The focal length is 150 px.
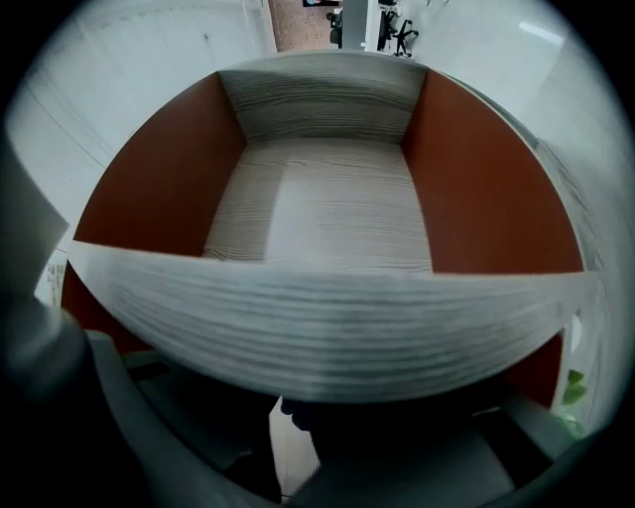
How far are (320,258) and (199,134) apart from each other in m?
0.200

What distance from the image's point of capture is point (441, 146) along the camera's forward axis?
113mm

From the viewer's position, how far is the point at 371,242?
153 mm

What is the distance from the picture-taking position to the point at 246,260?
0.507ft

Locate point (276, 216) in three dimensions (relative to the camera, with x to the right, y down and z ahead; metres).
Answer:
(-0.048, -0.041, 0.169)

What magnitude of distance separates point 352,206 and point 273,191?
10.1cm

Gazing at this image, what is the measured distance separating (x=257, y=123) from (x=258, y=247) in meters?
0.203

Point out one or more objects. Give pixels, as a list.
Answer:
- shelf (317, 317)

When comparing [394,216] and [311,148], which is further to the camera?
[311,148]

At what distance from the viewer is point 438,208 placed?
13.2 centimetres

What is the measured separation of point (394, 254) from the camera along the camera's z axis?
0.484ft

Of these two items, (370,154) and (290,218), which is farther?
(370,154)

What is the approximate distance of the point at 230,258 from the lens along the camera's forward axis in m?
0.157

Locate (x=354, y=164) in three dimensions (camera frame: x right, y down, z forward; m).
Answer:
(0.052, -0.123, 0.190)

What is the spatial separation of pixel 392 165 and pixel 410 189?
0.155 ft

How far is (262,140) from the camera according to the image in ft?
0.714

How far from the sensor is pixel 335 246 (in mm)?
153

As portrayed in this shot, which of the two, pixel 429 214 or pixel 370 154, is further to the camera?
pixel 370 154
